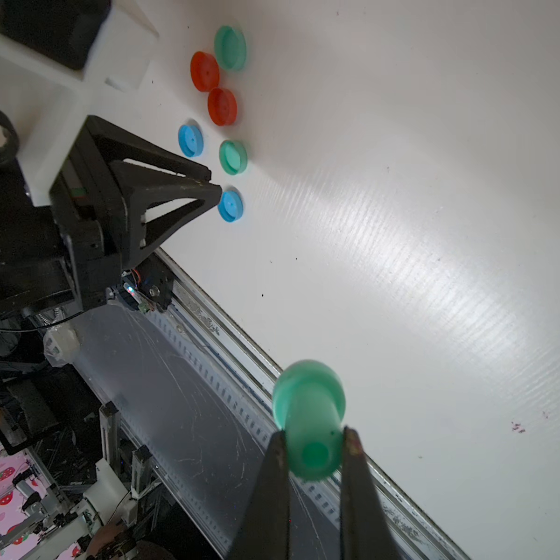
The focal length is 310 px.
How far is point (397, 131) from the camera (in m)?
0.19
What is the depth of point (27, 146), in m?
0.15
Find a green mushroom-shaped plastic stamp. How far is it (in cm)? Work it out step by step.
Location: (310, 411)
Edge pixels: (309, 359), (309, 481)
Apparent size = 481 - 359 = 122 px
Actual size ≈ 4.1 cm
Distance = focal length × actual size / apparent size = 310 × 4.1 / 122 = 10.4 cm
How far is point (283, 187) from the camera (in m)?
0.24
